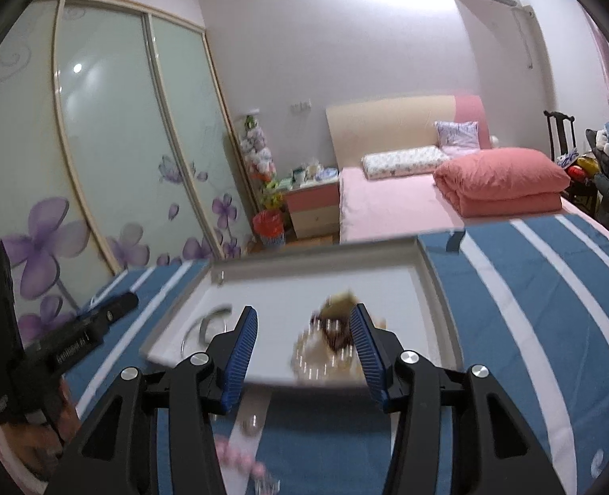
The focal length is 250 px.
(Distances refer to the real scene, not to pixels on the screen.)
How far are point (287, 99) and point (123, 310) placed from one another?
2.17 m

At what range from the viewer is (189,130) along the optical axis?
4.807 ft

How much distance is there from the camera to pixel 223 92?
1886mm

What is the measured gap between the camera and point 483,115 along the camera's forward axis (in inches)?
59.59

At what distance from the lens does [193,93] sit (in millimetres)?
1497

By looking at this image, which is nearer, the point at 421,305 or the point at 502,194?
the point at 421,305

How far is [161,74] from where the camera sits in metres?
1.11

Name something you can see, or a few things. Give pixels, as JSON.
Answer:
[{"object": "bangles", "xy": [209, 325]}]

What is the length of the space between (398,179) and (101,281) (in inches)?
70.02

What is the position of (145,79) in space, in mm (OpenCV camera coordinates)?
(-990, -1050, 1026)

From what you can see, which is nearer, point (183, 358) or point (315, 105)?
point (183, 358)

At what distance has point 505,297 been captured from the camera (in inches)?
7.97

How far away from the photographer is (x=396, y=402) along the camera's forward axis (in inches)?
2.43

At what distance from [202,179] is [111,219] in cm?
81.9

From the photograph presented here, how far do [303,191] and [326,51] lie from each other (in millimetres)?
1277

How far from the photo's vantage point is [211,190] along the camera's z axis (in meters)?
1.69

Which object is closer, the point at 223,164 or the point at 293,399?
the point at 293,399

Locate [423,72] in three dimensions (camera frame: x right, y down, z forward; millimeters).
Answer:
(1028, -1509, 1538)
